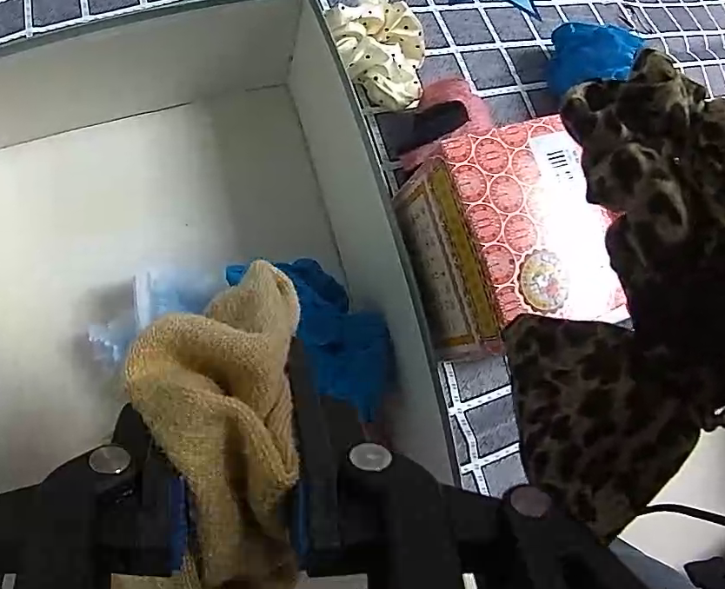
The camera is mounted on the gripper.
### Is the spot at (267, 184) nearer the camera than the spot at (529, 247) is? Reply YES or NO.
NO

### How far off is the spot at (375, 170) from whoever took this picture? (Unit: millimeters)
221

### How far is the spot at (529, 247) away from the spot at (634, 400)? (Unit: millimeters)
86

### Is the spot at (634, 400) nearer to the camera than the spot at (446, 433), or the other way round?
spot at (634, 400)

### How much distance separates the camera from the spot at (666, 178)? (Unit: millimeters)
95

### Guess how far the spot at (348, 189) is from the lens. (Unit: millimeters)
263

